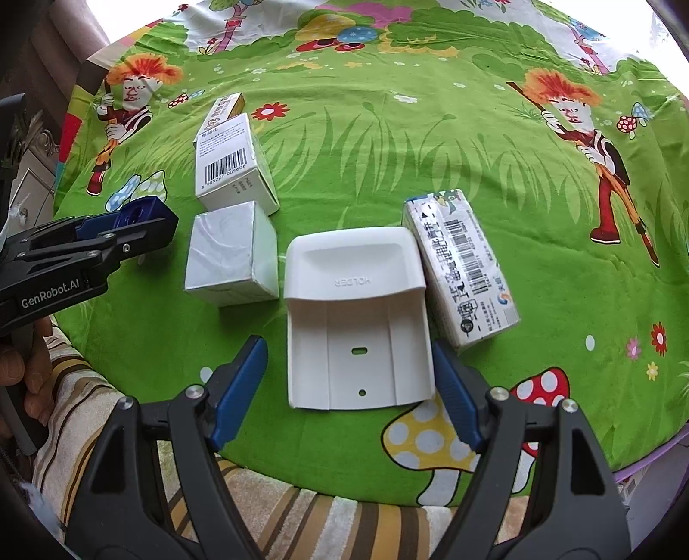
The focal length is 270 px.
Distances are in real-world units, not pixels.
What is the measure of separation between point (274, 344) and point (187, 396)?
6.3cm

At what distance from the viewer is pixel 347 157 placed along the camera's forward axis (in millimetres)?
172

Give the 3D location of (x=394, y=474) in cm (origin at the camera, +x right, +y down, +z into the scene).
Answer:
(2.2, 9.9, 9.7)

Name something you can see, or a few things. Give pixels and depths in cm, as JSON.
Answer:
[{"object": "cartoon tablecloth", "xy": [388, 142], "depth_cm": 17.4}, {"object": "white holder", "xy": [358, 319], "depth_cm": 12.5}, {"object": "barcode carton", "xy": [463, 267], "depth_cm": 10.7}, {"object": "white medicine box", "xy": [233, 168], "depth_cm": 12.6}, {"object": "silver box", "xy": [231, 254], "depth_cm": 11.3}]

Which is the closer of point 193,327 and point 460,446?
point 460,446

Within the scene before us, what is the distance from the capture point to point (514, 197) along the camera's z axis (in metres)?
0.147

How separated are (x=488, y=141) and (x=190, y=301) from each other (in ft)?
0.792

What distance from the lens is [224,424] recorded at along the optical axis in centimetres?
6.6

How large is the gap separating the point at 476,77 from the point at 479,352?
0.925 feet

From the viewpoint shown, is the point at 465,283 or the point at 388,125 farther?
the point at 388,125

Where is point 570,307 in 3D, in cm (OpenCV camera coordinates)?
(13.3, 2.4, 11.6)

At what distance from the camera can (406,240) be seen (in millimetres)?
115

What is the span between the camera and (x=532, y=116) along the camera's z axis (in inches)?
7.23

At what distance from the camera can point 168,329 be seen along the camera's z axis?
137 millimetres

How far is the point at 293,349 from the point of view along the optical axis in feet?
0.374

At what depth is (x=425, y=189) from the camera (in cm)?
15.5

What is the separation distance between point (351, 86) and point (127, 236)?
227 mm

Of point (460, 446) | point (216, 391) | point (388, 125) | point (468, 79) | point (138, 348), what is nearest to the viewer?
point (216, 391)
